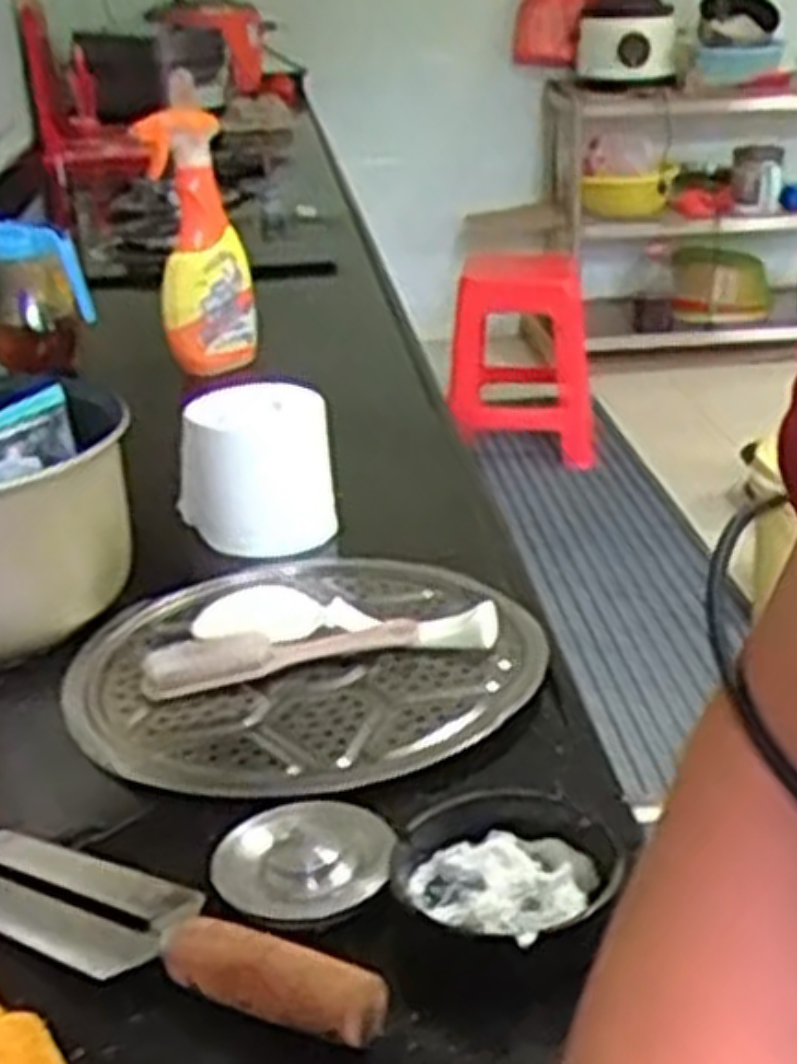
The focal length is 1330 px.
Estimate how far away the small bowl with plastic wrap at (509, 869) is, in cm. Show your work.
Opposite edges: (391, 869), (626, 869)
Physical size ≈ 10.7 cm
Size in the image = 626 - 391 = 235 px
Distance = focal length * physical size / size in the image = 1330 * 10.7 / 235 = 60.6 cm
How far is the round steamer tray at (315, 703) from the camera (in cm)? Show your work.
Opposite edges: (61, 709), (549, 649)
Physical size ≈ 29.7 cm
Size in the image = sqrt((549 - 61)^2 + (709 - 649)^2) = 492 px
Distance = focal length * physical size / size in the image = 1330 * 29.7 / 492 = 80.3 cm
